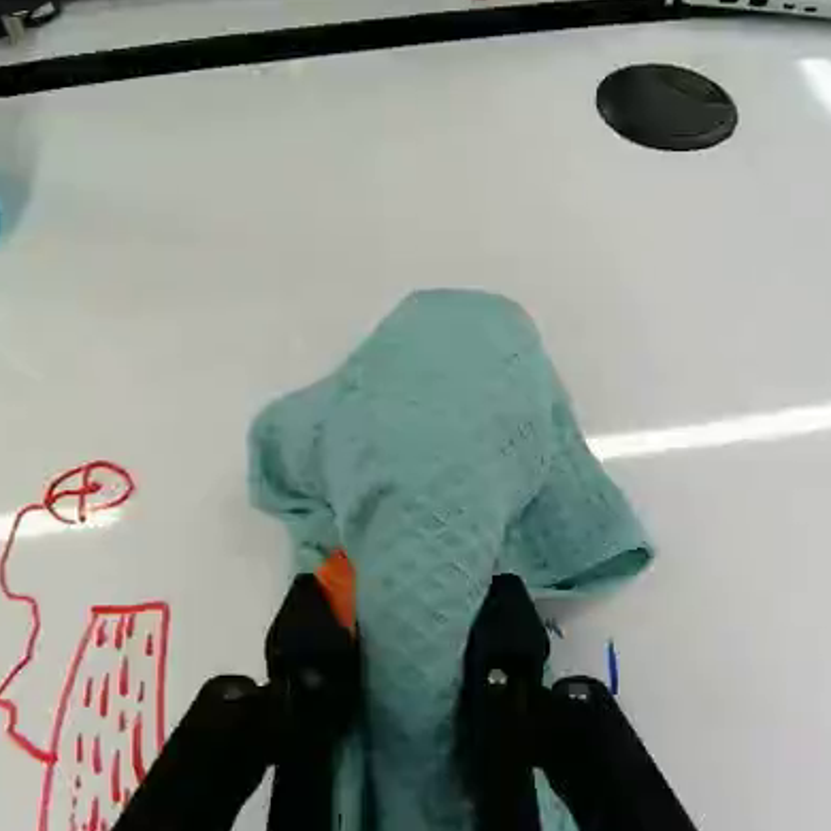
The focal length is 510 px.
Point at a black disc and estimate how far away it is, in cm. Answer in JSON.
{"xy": [665, 105], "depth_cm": 32.5}
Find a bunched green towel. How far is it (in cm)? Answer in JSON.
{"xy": [446, 427], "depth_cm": 13.2}
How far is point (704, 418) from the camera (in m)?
0.237
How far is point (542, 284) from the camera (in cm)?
27.0
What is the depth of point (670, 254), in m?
0.278
